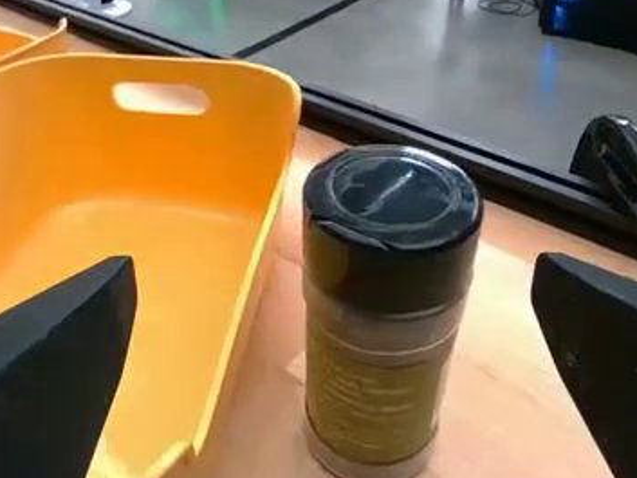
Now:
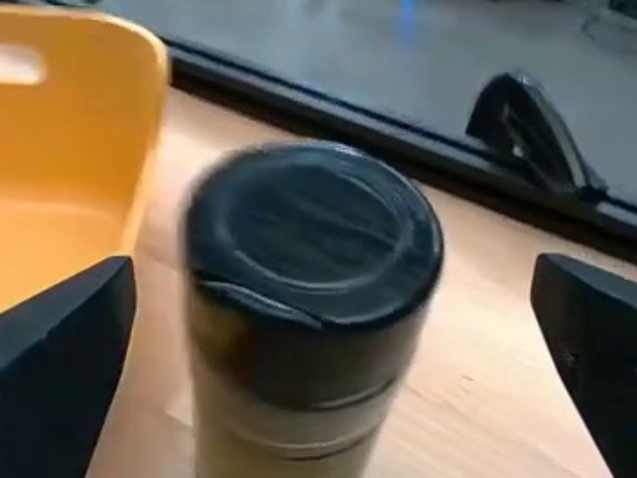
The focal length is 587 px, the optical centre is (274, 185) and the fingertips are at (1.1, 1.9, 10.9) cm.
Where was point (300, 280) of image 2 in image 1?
[377, 221]
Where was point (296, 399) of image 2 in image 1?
[375, 309]
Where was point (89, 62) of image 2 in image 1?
[240, 99]
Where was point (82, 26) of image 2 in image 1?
[236, 71]
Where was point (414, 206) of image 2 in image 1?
[464, 185]
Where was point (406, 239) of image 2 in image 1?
[455, 202]
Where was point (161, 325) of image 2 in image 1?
[286, 304]
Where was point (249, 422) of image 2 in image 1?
[344, 332]
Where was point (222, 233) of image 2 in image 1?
[327, 192]
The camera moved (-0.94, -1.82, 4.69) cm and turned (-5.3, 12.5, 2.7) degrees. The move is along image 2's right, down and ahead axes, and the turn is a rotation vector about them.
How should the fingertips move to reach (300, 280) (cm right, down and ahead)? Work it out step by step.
In image 1: (377, 221)
Lens distortion: small
Without the rotation = (377, 221) rotated by (5.3, -12.5, -2.7) degrees = (248, 165)
Shift in y = 165 - 280 = -115 px
Pixels from centre = 165 - 185 = -20 px
Depth = (focal length * move down - pixels from centre * move ahead) / shift = (587 * (-1.82) - (-20) * 4.69) / (-115) = (-1068.34 - (-93.8)) / (-115) = -974.54 / (-115) = 8.5 cm
Right of the camera = (x - centre x) * depth / focal length = (300 - 274) * 8.5 / 587 = 0.4 cm
Down from the camera = (y - centre y) * depth / focal length = (280 - 185) * 8.5 / 587 = 1.4 cm
From the fingertips = (right, down, depth) - fingertips = (0.4, 1.4, 8.5) - (1.1, 1.9, 10.9) = (-0.7, -0.5, -2.4) cm
Would closing now pinch that exact spot? maybe
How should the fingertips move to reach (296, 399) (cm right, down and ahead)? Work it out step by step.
In image 1: (375, 309)
Lens distortion: small
Without the rotation = (375, 309) rotated by (5.3, -12.5, -2.7) degrees = (250, 250)
Shift in y = 250 - 399 = -149 px
Pixels from centre = 250 - 185 = 65 px
Depth = (focal length * move down - pixels from centre * move ahead) / shift = (587 * (-1.82) - 65 * 4.69) / (-149) = (-1068.34 - 304.85) / (-149) = -1373.19 / (-149) = 9.2 cm
Right of the camera = (x - centre x) * depth / focal length = (296 - 274) * 9.2 / 587 = 0.3 cm
Down from the camera = (y - centre y) * depth / focal length = (399 - 185) * 9.2 / 587 = 3.4 cm
From the fingertips = (right, down, depth) - fingertips = (0.3, 3.4, 9.2) - (1.1, 1.9, 10.9) = (-0.8, 1.5, -1.7) cm
Would closing now pinch that exact spot? yes
